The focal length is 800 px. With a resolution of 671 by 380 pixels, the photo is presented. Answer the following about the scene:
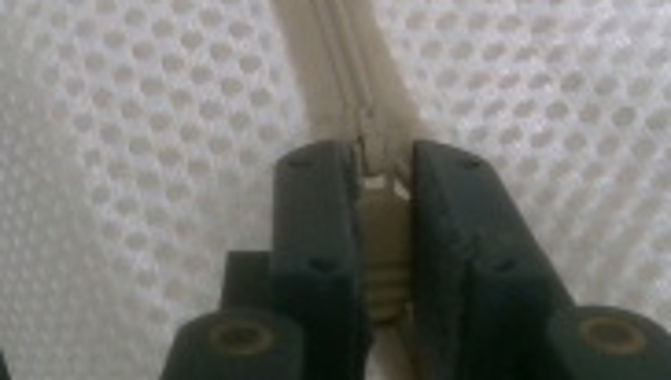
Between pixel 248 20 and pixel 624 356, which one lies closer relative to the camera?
pixel 624 356

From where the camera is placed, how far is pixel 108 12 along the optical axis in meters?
0.099

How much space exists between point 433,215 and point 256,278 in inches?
0.79

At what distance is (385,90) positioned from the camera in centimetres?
9.9

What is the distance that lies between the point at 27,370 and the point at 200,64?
6.3 centimetres

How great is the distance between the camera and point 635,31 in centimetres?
10.4

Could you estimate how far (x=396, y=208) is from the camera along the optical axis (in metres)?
0.094

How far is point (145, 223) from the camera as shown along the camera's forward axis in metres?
0.097

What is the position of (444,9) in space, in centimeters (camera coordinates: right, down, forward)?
(1.4, -2.4, 10.6)

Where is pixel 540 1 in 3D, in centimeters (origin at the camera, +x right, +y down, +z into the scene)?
(2.7, -2.5, 10.6)

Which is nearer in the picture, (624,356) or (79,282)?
(624,356)

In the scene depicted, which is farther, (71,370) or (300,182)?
(71,370)

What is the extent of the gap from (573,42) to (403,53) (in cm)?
2.2

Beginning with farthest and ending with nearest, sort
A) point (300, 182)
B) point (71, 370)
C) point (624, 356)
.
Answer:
point (71, 370)
point (300, 182)
point (624, 356)

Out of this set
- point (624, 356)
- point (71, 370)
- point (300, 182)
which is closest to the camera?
point (624, 356)

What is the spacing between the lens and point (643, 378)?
0.064 m

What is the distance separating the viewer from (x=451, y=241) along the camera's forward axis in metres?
0.080

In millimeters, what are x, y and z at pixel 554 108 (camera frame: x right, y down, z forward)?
(28, -11, 104)

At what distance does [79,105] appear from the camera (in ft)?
0.320

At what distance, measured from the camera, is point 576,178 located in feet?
0.336

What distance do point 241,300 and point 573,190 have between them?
0.157 feet

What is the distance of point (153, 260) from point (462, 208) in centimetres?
3.9

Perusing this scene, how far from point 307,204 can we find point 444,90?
0.099ft
